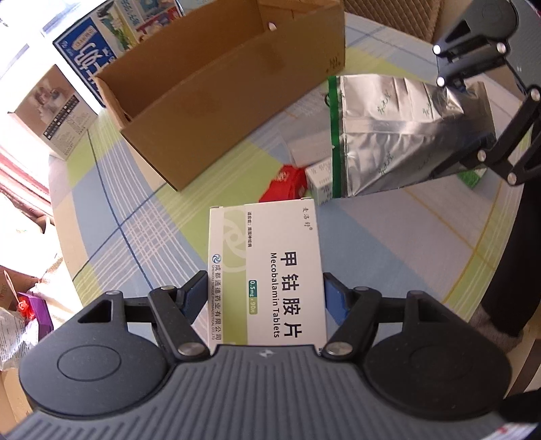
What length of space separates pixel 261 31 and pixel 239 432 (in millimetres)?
565

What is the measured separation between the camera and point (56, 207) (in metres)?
0.345

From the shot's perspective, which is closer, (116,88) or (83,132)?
(116,88)

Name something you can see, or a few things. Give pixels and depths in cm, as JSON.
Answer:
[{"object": "red packet", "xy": [287, 183], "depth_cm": 26.0}, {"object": "small white box", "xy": [319, 184], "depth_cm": 23.8}, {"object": "open cardboard box", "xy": [220, 84], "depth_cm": 22.9}, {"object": "chequered tablecloth", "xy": [135, 220], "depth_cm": 30.1}]

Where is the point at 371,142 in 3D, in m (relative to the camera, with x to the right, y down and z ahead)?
(0.065, -0.048, 0.149)

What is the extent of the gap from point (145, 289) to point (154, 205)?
4.30 inches

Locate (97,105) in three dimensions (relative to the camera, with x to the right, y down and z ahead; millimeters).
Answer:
(-375, -242, 415)

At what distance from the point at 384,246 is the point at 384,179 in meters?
0.103

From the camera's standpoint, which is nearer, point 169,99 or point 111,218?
point 169,99

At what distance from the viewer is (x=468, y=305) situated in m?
0.188

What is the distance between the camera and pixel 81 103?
37.3cm

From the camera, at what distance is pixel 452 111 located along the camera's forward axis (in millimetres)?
132

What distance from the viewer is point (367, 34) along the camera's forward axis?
405 mm

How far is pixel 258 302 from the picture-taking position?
0.131m

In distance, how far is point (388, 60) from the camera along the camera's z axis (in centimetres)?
36.0

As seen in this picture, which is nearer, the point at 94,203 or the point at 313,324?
the point at 313,324

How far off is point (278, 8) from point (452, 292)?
48.4 centimetres

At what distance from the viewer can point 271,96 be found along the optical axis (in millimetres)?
300
